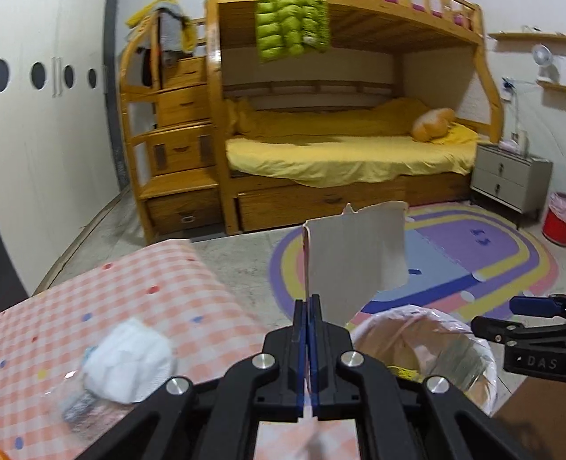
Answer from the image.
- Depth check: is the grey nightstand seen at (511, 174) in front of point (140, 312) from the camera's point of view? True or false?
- False
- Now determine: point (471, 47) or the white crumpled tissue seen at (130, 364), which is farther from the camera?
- Looks like point (471, 47).
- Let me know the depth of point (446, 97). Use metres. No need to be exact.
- Roughly 1.91 metres.
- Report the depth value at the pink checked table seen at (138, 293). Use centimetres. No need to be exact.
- 29 centimetres.
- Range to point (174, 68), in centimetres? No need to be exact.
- Its depth is about 177 centimetres.
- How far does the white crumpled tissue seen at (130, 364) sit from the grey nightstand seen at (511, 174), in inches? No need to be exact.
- I'd say 70 inches.
